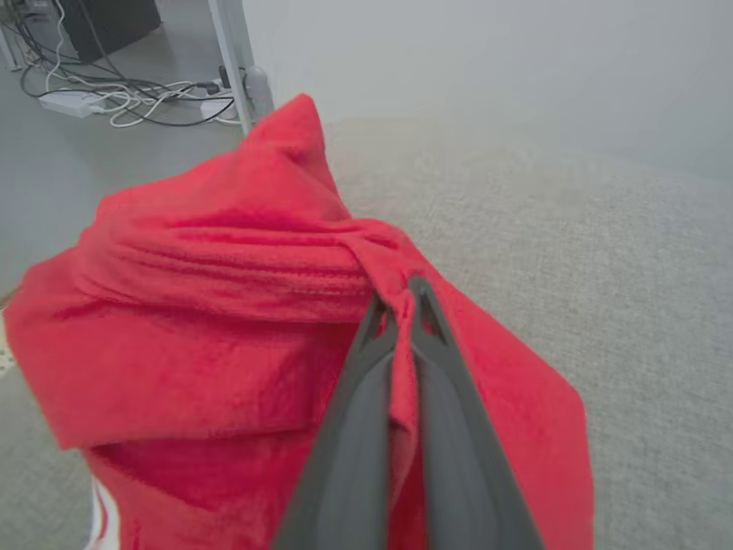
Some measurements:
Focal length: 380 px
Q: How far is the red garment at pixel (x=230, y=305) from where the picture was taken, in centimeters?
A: 12.0
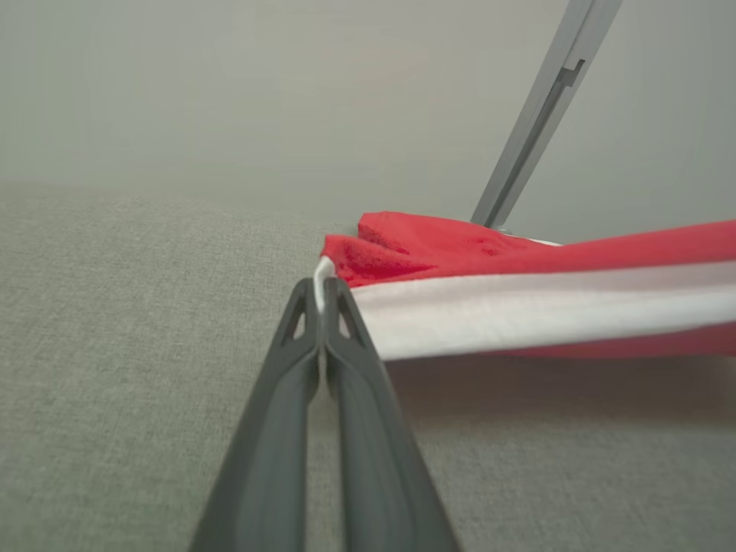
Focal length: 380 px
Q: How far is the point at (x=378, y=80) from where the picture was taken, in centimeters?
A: 48.7
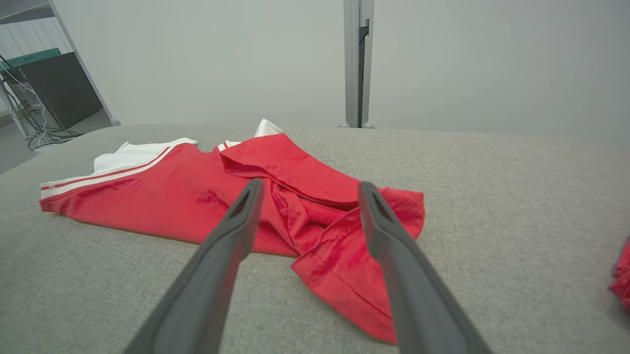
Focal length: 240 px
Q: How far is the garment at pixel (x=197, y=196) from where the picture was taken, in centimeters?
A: 24.1
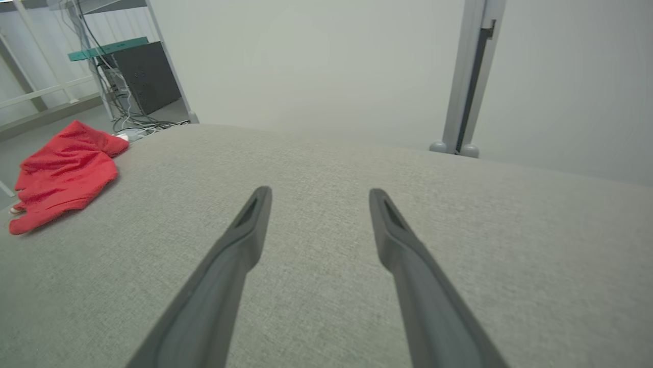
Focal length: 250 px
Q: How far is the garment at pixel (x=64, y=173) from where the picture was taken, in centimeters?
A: 35.4
